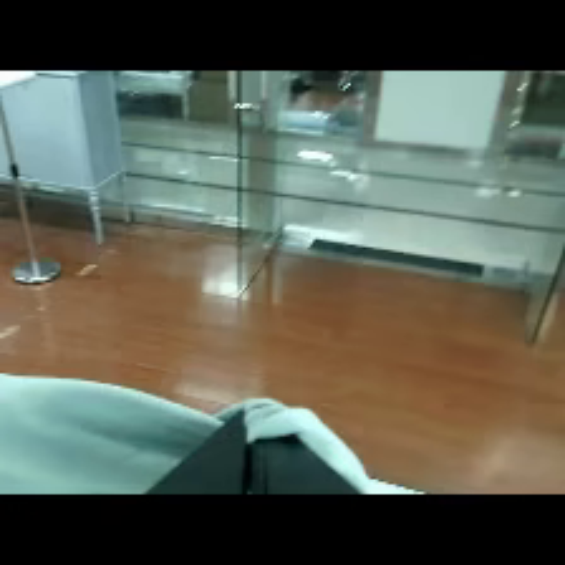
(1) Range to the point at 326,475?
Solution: 0.141 m
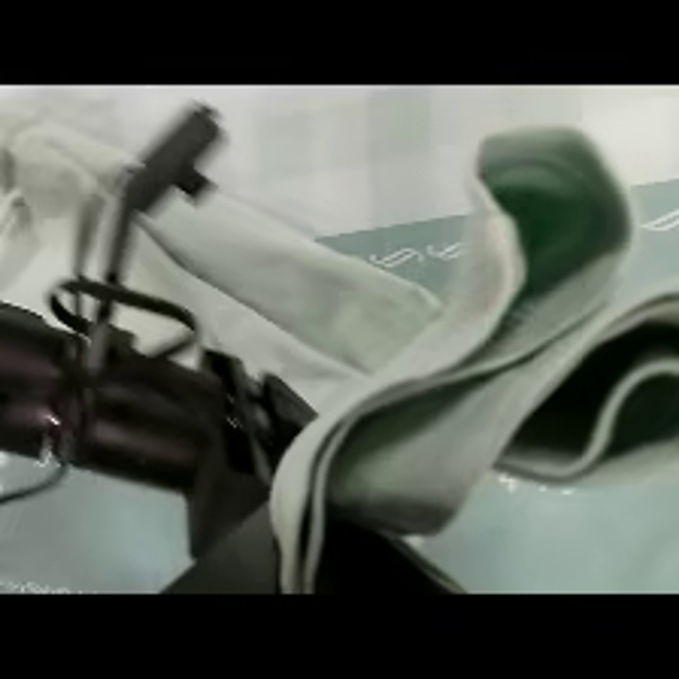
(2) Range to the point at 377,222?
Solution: 0.417 m
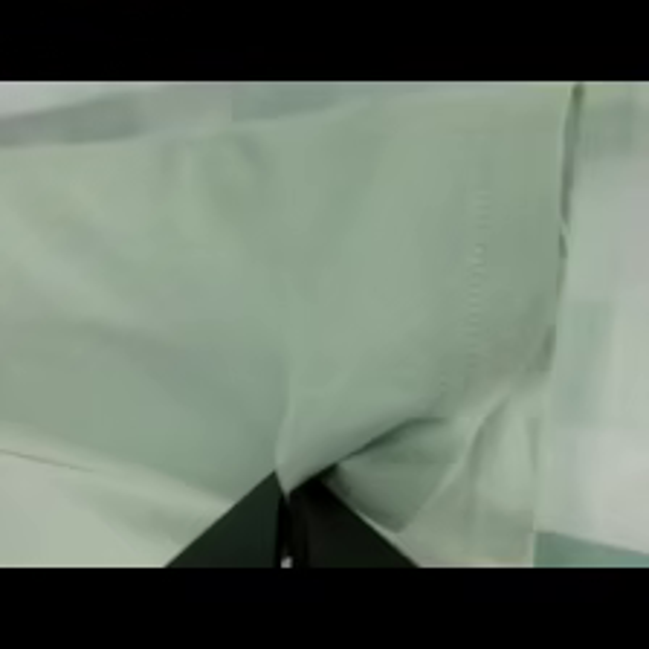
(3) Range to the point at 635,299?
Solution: 0.183 m
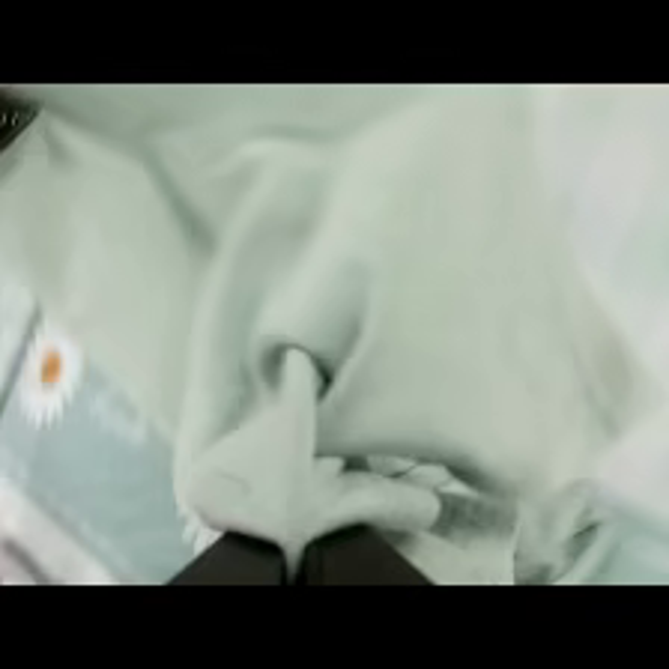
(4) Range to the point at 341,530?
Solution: 0.159 m
